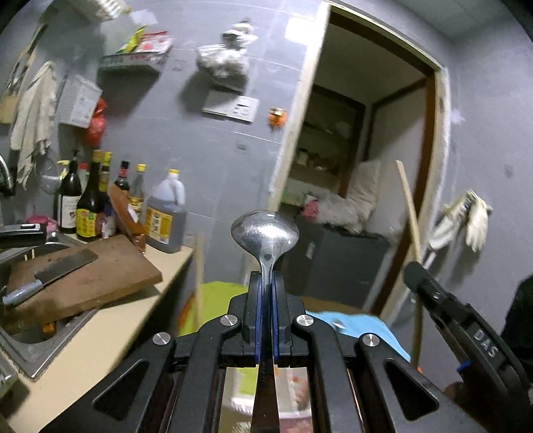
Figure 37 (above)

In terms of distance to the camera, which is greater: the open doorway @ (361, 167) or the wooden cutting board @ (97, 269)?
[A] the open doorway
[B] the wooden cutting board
A
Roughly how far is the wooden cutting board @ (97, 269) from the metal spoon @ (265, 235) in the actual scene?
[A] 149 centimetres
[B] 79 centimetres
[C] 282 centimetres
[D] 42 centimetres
D
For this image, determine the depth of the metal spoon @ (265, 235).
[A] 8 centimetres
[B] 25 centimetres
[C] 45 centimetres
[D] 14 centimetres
D
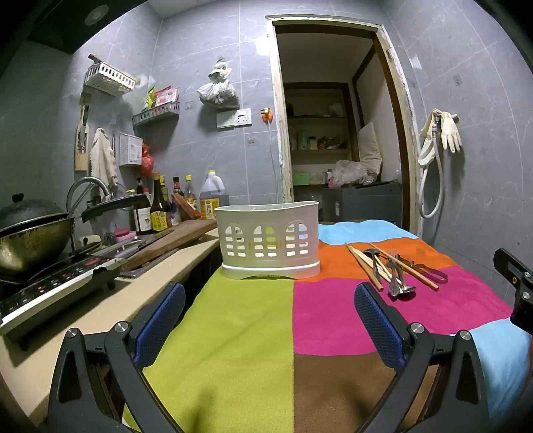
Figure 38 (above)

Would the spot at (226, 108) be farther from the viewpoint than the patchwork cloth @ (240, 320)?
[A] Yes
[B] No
A
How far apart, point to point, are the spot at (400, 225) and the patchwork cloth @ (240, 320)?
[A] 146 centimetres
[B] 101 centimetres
A
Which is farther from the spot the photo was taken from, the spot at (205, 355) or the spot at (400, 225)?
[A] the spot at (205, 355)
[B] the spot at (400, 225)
B
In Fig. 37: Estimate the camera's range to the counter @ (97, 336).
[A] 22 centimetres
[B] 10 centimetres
A
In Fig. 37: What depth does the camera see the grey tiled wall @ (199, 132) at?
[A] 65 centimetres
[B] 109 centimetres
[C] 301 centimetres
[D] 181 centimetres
A
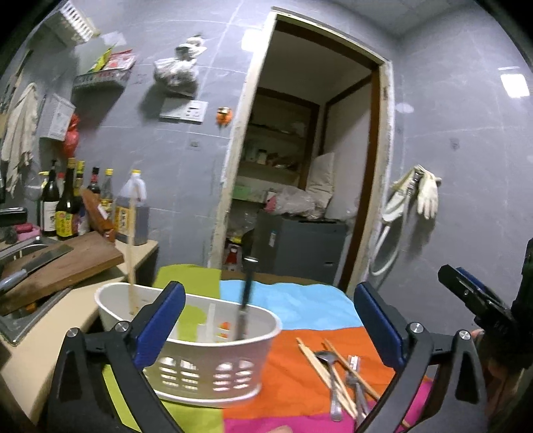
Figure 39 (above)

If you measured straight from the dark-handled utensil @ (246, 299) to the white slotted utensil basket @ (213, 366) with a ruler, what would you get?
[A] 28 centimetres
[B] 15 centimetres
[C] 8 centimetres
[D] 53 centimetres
C
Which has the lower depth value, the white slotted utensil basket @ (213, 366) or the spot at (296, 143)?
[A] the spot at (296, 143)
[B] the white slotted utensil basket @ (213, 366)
B
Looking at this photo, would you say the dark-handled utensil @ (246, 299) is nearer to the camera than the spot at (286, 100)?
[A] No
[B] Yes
B
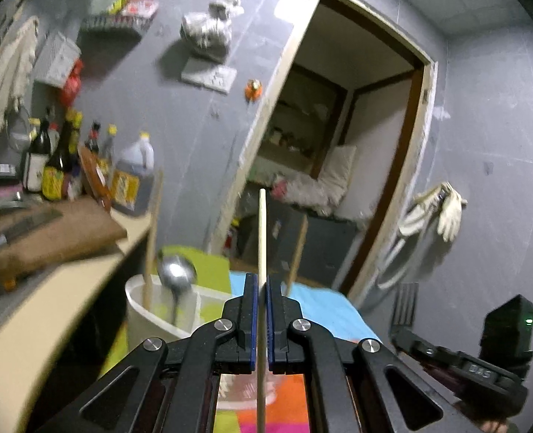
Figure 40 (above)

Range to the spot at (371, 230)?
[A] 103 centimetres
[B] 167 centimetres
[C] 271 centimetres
A
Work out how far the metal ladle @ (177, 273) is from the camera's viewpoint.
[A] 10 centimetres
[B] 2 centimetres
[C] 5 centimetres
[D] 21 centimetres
D
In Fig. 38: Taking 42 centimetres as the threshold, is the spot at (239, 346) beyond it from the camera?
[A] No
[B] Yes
A
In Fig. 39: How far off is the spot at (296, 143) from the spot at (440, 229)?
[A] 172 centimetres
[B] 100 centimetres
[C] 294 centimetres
A
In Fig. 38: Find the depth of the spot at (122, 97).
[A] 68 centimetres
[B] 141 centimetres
A
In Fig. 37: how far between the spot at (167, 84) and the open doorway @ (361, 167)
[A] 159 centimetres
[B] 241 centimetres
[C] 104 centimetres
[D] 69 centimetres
A
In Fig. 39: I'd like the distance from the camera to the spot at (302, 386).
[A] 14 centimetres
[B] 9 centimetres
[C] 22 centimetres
C
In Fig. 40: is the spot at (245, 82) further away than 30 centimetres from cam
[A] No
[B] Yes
B
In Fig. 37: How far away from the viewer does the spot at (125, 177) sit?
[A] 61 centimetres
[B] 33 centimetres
A
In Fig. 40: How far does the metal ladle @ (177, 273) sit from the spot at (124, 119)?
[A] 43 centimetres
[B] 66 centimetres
B
